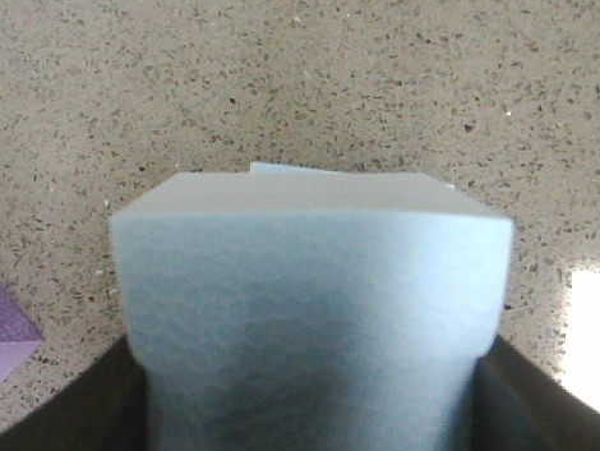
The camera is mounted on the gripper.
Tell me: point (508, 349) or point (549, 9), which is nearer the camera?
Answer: Point (508, 349)
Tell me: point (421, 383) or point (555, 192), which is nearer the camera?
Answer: Point (421, 383)
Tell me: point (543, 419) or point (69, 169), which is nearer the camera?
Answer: Point (543, 419)
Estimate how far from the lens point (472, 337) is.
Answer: About 97 mm
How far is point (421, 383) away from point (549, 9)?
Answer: About 191 mm
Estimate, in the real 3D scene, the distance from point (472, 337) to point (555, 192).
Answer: About 147 mm
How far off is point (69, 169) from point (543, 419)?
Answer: About 226 mm
